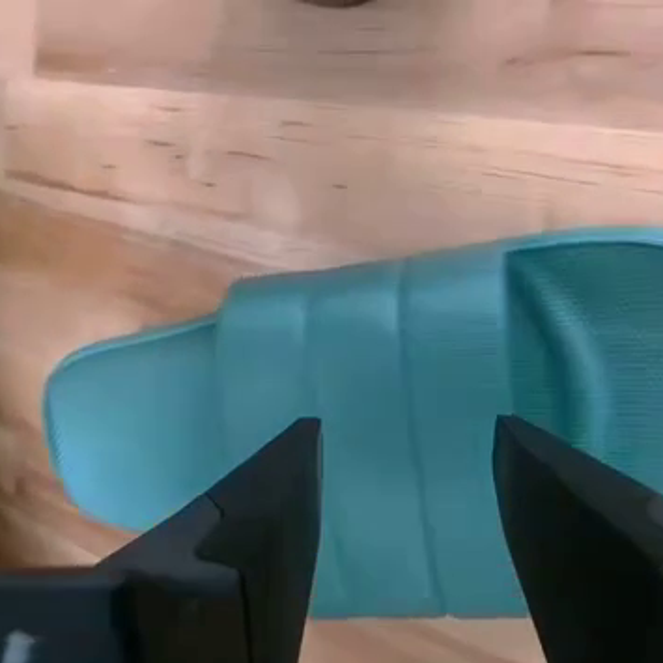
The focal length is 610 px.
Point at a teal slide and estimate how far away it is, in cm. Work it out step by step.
Position in the image: (594, 329)
Edges: (398, 260), (451, 613)
Size in pixels = sqrt((451 - 398)^2 + (613 - 260)^2) = 357 px
Real size: about 9.4 cm
Depth = focal length * real size / size in pixels = 610 * 9.4 / 357 = 16.1 cm
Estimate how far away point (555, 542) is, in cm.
8.0
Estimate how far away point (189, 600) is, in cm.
4.3
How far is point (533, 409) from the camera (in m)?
0.16
